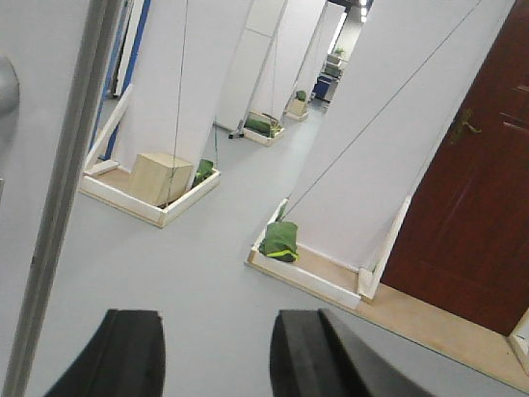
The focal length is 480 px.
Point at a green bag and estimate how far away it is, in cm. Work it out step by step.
Location: (279, 246)
Edges: (262, 241), (296, 241)
Apparent size = 296 - 262 = 34 px
Actual size ≈ 18.5 cm
Depth = focal length × actual size / apparent size = 480 × 18.5 / 34 = 261.2 cm
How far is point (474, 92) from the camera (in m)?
2.423
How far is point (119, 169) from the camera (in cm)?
307.6
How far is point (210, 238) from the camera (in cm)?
266.7
